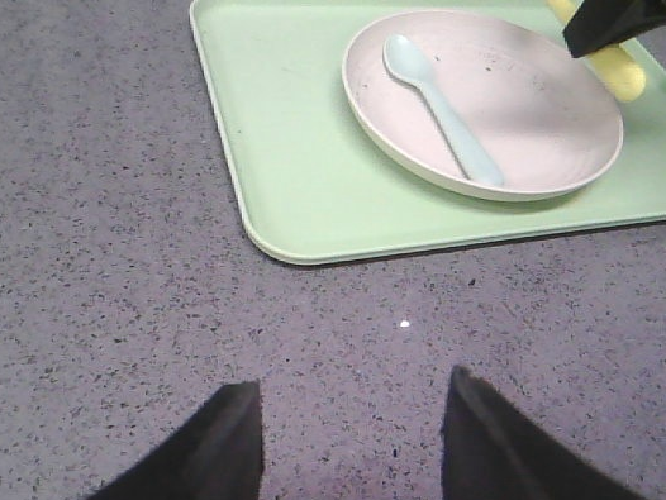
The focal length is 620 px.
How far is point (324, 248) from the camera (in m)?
0.353
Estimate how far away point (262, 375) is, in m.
0.301
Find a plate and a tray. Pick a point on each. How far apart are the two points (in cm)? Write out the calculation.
Plate: at (542, 114), depth ≈ 46.3 cm
Tray: at (322, 196), depth ≈ 37.8 cm
Difference in the image plane ≈ 17.5 cm
Depth difference = 46.3 - 37.8 = 8.5 cm
Straight-line distance = √(difference in the image plane² + depth difference²) = √(17.5² + 8.5²) = 19.5 cm
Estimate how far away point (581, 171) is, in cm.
41.4
